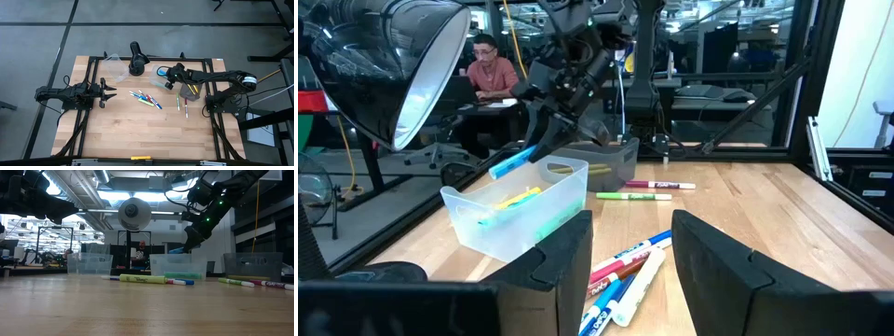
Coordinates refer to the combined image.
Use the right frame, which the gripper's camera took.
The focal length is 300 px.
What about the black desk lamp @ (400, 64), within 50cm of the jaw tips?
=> Yep
